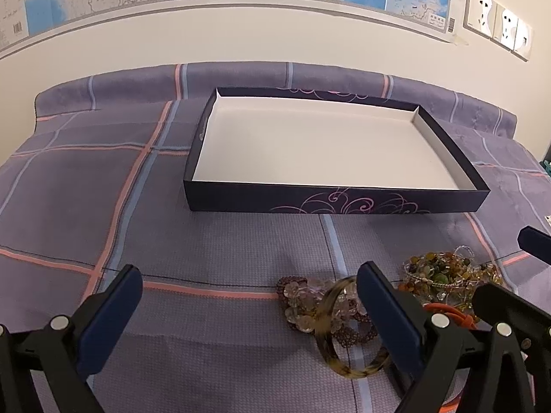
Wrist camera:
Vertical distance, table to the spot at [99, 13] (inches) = 6
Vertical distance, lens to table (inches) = 6
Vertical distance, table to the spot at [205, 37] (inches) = 3
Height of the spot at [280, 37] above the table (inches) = 3
